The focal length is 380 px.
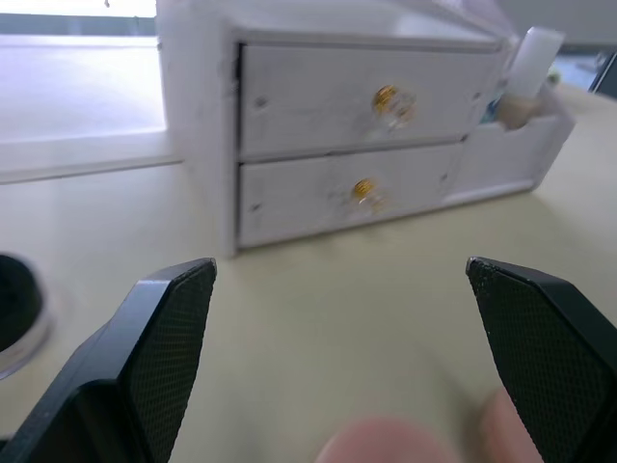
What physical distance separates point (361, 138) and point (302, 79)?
0.049 meters

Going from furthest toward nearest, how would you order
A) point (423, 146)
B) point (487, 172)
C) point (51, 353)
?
point (487, 172) → point (423, 146) → point (51, 353)

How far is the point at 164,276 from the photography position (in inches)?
3.15

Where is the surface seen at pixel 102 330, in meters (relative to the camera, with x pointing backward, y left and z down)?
(-0.065, 0.035, 0.017)

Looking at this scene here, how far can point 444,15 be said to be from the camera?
0.792ft

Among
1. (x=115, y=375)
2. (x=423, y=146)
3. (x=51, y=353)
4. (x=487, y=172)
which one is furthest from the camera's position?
(x=487, y=172)

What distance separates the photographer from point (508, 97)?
28.1 centimetres

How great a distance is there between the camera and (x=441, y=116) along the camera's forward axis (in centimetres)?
21.8

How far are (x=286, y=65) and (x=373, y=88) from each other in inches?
1.89

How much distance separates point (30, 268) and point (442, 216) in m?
0.247

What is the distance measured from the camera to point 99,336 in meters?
0.063

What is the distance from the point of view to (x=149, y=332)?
0.209 feet

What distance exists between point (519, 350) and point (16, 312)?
0.587ft

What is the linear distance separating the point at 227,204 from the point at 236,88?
0.058 meters

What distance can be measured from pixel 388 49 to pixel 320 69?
0.037 meters

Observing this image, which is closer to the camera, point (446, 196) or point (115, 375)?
point (115, 375)

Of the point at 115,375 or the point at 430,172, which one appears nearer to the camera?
the point at 115,375

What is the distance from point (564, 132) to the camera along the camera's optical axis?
11.62 inches

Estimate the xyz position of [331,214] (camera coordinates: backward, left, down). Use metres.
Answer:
(-0.225, -0.015, -0.010)

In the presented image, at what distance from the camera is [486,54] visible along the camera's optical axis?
208mm

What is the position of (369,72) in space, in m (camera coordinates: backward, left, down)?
(-0.181, -0.030, -0.076)

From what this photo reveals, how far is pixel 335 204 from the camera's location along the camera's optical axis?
221 mm

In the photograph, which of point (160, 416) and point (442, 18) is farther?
point (442, 18)
